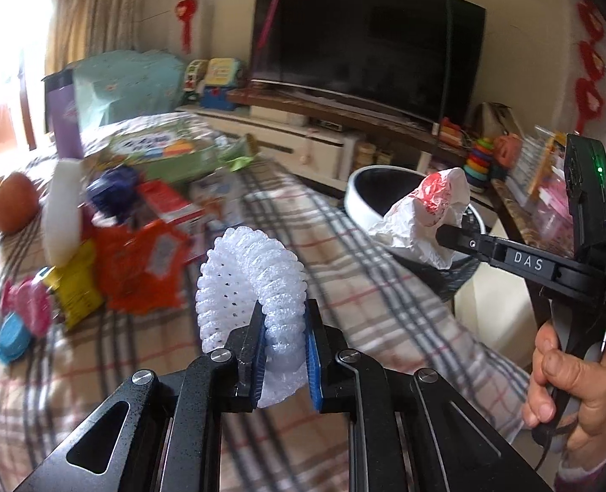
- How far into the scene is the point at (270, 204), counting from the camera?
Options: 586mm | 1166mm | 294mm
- 294mm
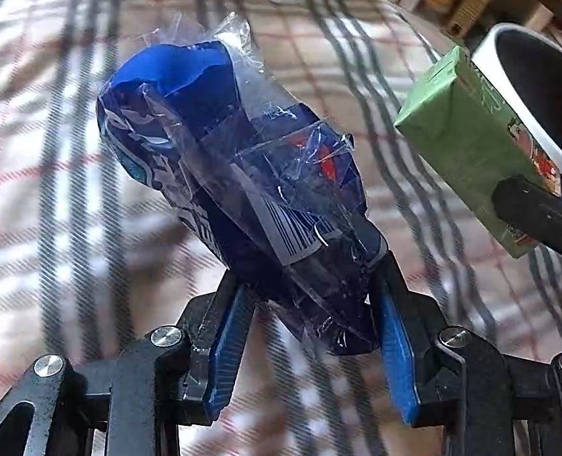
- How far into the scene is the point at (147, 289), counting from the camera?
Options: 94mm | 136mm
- 136mm
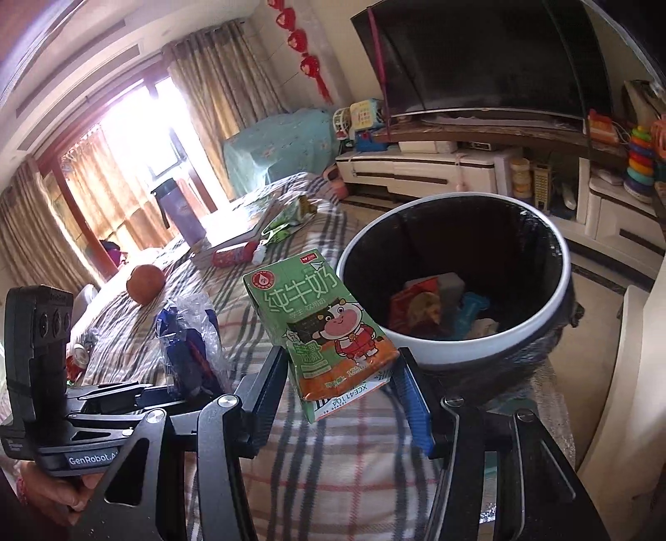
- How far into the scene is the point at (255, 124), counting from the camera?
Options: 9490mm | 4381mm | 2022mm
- 2022mm
